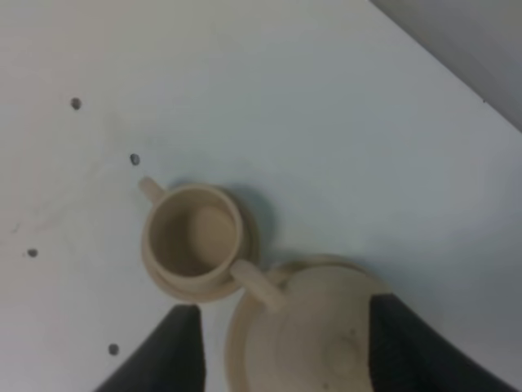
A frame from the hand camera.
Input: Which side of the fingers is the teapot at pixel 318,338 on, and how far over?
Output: Best guess: 2.5 centimetres to the right.
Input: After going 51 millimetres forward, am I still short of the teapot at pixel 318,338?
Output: yes
